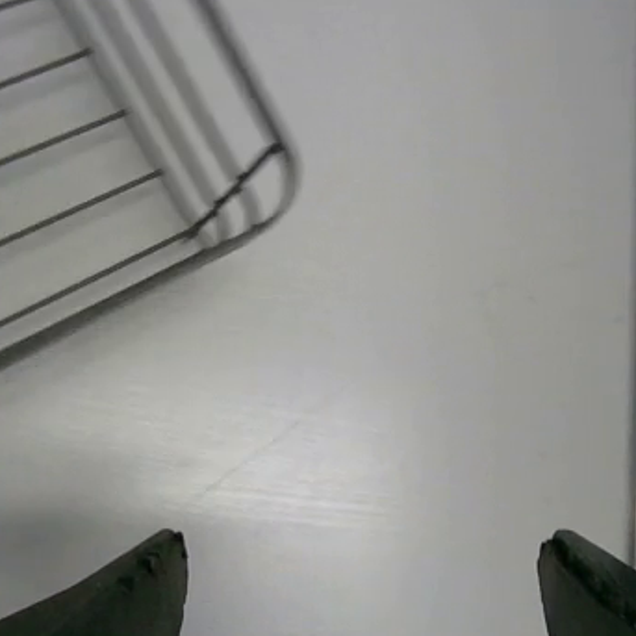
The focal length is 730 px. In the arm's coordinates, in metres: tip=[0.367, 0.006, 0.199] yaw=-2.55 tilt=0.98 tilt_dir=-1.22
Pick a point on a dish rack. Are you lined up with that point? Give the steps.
Dish rack: at (0, 154)
Where the gripper would land, going straight down: (219, 521)
Error right in the picture ≈ -0.099 m
Error up in the picture ≈ 0.163 m
Picture right, in the arm's axes = (cos(yaw), sin(yaw)) = (cos(-2.55), sin(-2.55)) = (-0.830, -0.558)
Picture up, in the arm's axes = (-sin(yaw), cos(yaw)) = (0.558, -0.830)
Move = error right × picture right + error up × picture up = -0.099 × (-0.830, -0.558) + 0.163 × (0.558, -0.830) = (0.173, -0.080) m
New position = tip + move = (0.367, 0.006) + (0.173, -0.080) = (0.540, -0.074) m
Distance to move = √(0.173² + (-0.080)²) = 0.191 m
Lined up (within 0.02 m)? 0.191 ≥ 0.02, so no
